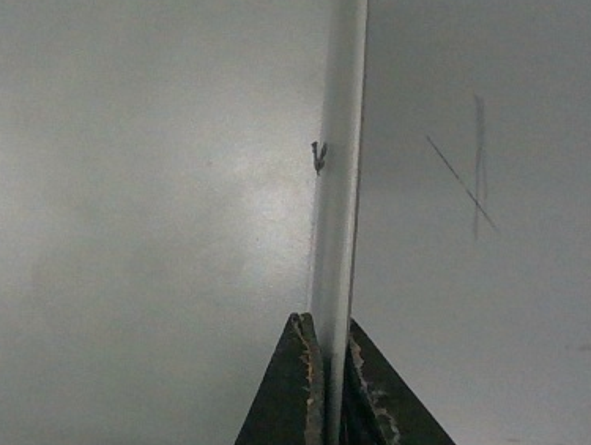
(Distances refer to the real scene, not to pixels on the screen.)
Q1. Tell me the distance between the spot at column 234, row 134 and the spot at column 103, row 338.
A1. Around 4.6 cm, point to point.

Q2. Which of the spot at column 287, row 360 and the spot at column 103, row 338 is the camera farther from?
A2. The spot at column 103, row 338 sits farther back.

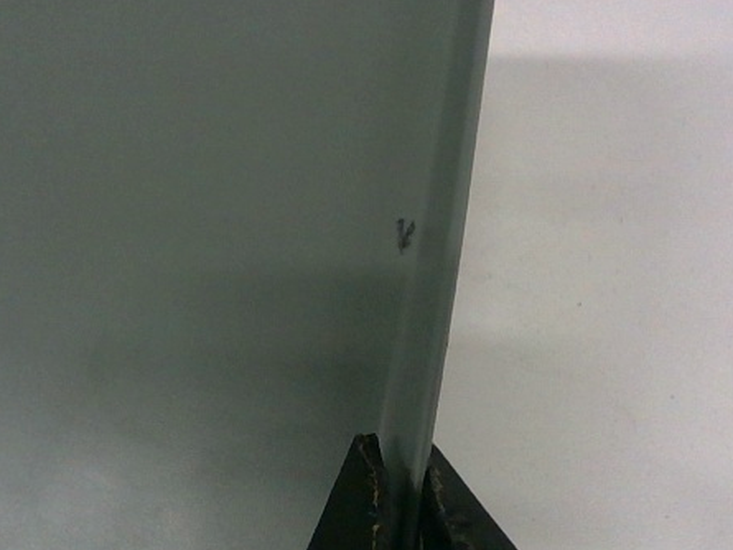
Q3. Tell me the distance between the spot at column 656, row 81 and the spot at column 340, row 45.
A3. Around 15.0 cm, point to point.

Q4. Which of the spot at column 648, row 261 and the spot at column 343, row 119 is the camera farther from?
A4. The spot at column 648, row 261 sits farther back.

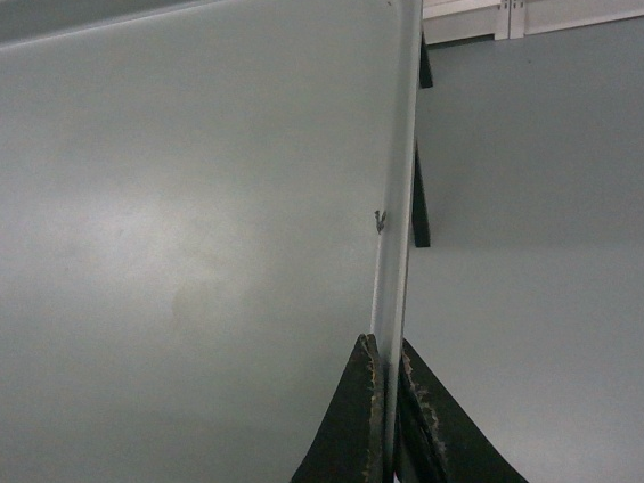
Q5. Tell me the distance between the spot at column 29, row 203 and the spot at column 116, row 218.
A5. Around 4.3 cm, point to point.

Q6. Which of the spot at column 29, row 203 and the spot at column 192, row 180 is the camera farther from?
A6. The spot at column 29, row 203 sits farther back.

